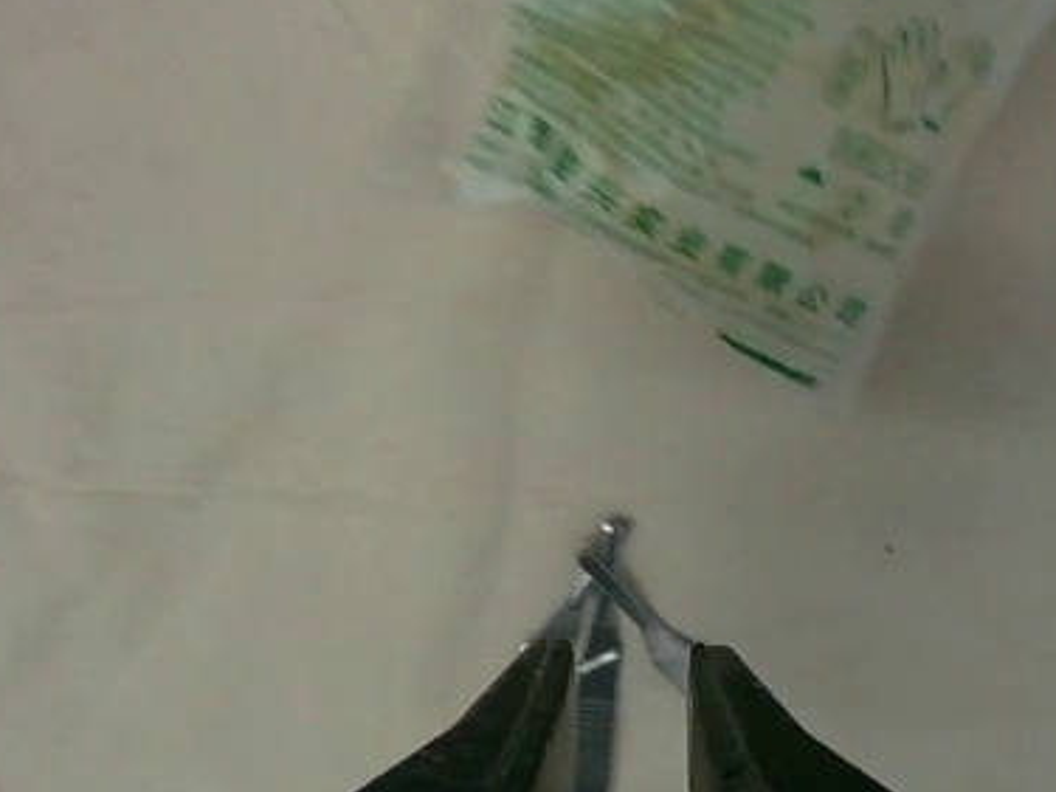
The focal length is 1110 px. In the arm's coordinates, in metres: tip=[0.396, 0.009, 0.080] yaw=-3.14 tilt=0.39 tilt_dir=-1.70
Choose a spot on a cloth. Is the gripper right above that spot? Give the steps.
Cloth: at (176, 460)
Where the gripper would land: (594, 434)
Error right in the picture ≈ -0.078 m
Error up in the picture ≈ -0.004 m
Picture right, in the arm's axes = (cos(yaw), sin(yaw)) = (cos(-3.14), sin(-3.14)) = (-1.000, -0.002)
Picture up, in the arm's axes = (-sin(yaw), cos(yaw)) = (0.002, -1.000)
Move = error right × picture right + error up × picture up = -0.078 × (-1.000, -0.002) + (-0.004) × (0.002, -1.000) = (0.078, 0.004) m
Goal = tip + move = (0.396, 0.009) + (0.078, 0.004) = (0.474, 0.013) m
Length of the move = √(0.078² + 0.004²) = 0.078 m
Lined up (within 0.02 m)? 0.078 ≥ 0.02, so no
